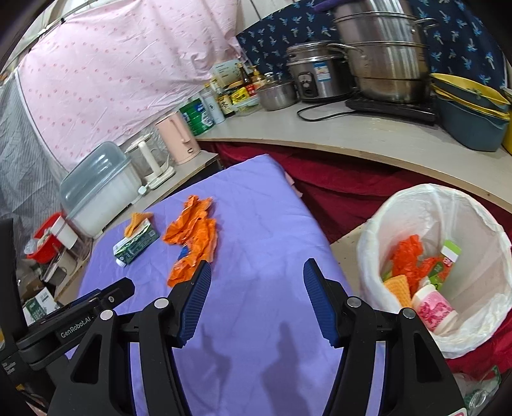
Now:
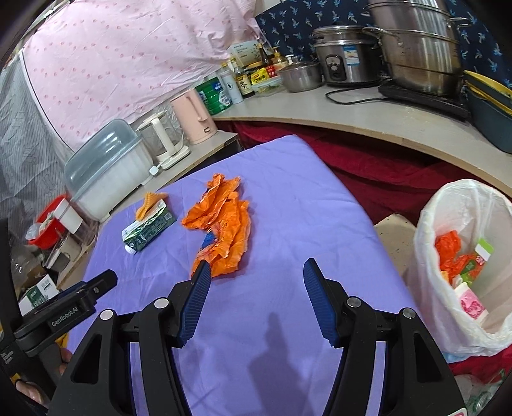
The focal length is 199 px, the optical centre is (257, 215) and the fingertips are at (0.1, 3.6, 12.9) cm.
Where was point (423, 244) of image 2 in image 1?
[363, 251]
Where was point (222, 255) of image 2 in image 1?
[190, 265]
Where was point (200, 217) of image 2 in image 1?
[177, 233]
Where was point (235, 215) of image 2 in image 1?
[204, 232]
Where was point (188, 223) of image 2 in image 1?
[168, 239]
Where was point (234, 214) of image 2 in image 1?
[203, 231]
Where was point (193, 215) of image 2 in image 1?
[171, 232]
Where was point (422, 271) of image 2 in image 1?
[363, 277]
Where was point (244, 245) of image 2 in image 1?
[210, 257]
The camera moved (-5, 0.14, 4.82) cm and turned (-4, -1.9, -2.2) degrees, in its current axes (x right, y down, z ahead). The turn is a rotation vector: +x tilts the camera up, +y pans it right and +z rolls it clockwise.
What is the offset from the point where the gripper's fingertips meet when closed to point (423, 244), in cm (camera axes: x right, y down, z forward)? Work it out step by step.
Same point in image 1: (363, 251)
Lens distortion: too large to triangulate
Depth ≈ 16.0 cm
Right of the camera ≈ 18.4 cm
Down from the camera ≈ 3.3 cm
From the fingertips = (right, down, depth) − fingertips = (18.4, 3.3, 16.0) − (0.1, 3.6, 12.9) = (18.3, -0.3, 3.1) cm
Would closing now pinch that exact spot? no
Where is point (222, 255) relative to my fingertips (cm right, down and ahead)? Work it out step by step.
Same point in image 1: (190, 265)
Lens distortion: too large to triangulate
Depth ≈ 23.9 cm
Right of the camera ≈ -4.4 cm
Down from the camera ≈ 5.0 cm
From the fingertips = (right, down, depth) − fingertips = (-4.4, 5.0, 23.9) − (0.1, 3.6, 12.9) = (-4.5, 1.4, 11.0) cm
Would closing now pinch that exact spot? no
